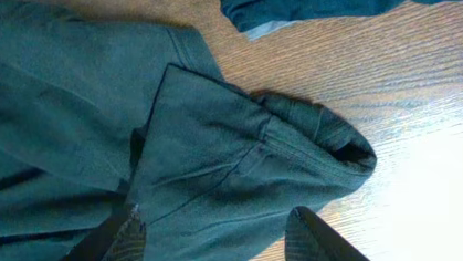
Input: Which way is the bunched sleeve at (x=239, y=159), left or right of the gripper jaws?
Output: right
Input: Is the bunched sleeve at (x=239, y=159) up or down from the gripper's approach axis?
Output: down
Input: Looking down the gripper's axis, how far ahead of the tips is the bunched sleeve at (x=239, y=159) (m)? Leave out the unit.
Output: 0.160
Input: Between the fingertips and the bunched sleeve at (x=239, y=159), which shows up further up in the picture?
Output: the bunched sleeve at (x=239, y=159)
